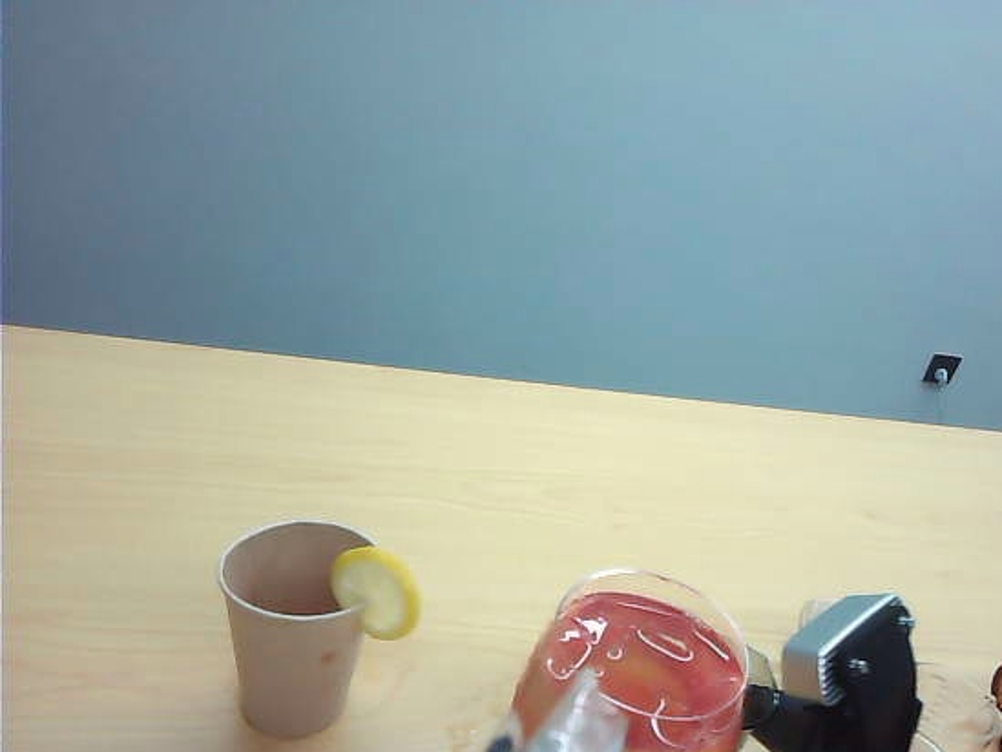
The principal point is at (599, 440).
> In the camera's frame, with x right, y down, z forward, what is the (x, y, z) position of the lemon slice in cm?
(-10.4, 7.2, 39.1)
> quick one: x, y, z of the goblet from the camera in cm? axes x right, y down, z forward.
(1.2, 8.6, 24.6)
